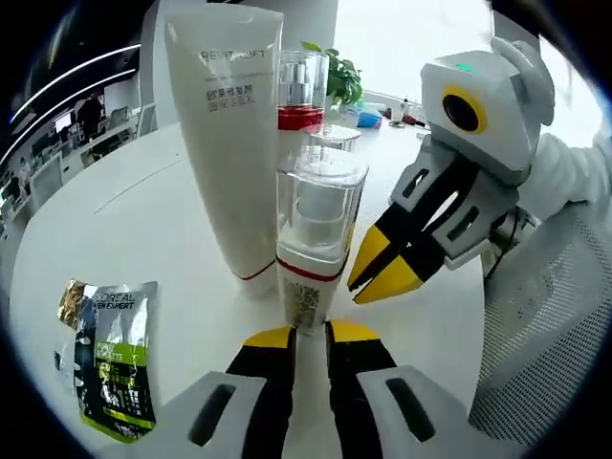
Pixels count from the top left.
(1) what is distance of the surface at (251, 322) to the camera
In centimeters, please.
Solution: 13.6 centimeters, roughly.
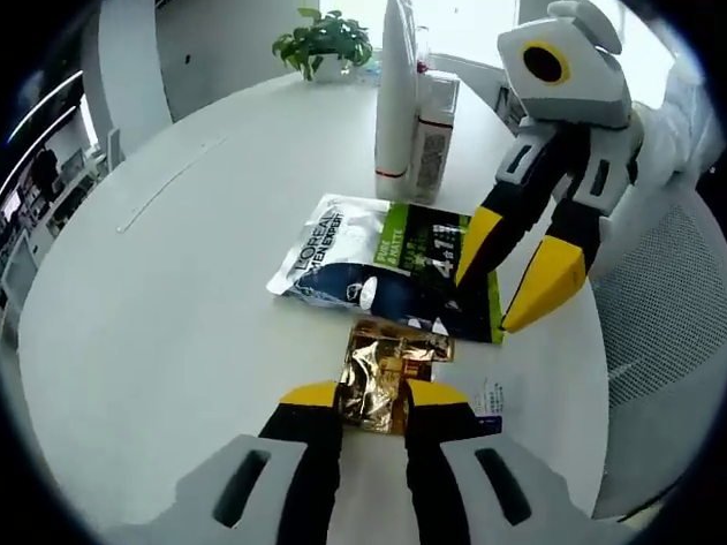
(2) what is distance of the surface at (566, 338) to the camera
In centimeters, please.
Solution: 13.5 centimeters, roughly.
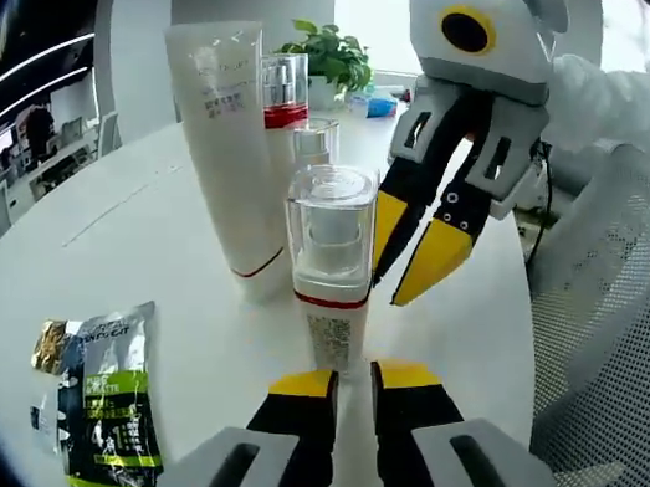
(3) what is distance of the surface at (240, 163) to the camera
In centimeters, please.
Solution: 13.1 centimeters, roughly.
